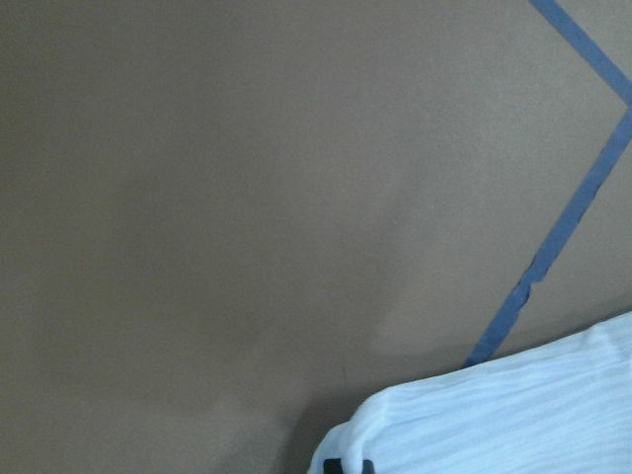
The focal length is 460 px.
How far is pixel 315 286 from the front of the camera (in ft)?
0.567

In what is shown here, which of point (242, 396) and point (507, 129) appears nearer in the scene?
point (242, 396)

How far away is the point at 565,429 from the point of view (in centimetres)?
19.6

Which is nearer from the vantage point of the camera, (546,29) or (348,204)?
(348,204)

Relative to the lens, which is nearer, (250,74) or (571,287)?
(250,74)

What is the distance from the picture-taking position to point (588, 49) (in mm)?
203

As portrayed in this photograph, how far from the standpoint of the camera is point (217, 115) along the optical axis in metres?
0.165

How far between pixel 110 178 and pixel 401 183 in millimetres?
107

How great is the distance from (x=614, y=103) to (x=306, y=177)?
0.148m

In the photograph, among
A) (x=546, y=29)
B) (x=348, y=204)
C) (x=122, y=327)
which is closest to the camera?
(x=122, y=327)

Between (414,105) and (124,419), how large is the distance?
15.7cm

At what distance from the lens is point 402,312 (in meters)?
0.180

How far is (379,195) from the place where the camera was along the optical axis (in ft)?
0.589

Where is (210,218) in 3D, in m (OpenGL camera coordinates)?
(-0.038, 0.008, -0.164)

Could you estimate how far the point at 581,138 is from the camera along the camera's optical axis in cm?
20.3

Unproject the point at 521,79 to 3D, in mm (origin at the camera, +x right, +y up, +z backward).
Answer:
(87, 68, -194)

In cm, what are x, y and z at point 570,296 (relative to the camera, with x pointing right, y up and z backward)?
(11.1, -2.5, -20.1)

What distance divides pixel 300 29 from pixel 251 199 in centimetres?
6.7

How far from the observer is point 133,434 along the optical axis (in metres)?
0.157

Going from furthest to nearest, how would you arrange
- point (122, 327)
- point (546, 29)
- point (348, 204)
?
point (546, 29)
point (348, 204)
point (122, 327)

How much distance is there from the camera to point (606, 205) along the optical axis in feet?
0.678

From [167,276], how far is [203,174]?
3.8 centimetres

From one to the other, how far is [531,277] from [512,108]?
0.072m
